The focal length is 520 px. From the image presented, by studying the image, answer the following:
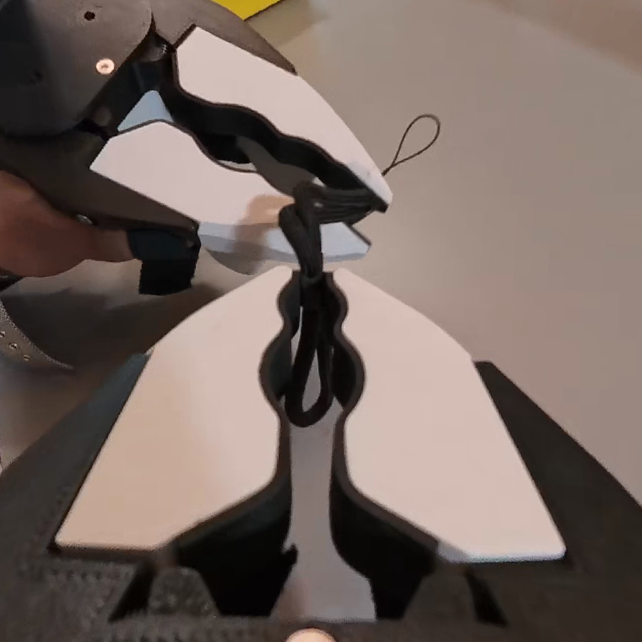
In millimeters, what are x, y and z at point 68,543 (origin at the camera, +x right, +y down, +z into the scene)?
(-31, 27, 65)

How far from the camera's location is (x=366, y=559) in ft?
0.248

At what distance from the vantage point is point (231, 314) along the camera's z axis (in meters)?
0.108

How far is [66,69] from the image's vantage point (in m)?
0.167

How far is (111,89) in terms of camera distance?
0.170 meters

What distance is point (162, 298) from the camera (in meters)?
0.294

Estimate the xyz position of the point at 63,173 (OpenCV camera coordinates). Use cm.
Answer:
(-8.1, -4.7, 16.2)

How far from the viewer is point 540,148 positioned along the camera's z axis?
31.1 cm

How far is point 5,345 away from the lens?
27.1 centimetres

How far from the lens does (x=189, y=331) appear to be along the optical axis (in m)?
0.103

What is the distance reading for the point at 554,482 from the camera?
2.97 inches

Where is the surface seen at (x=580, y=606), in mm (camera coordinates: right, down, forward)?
(30, 32, 61)
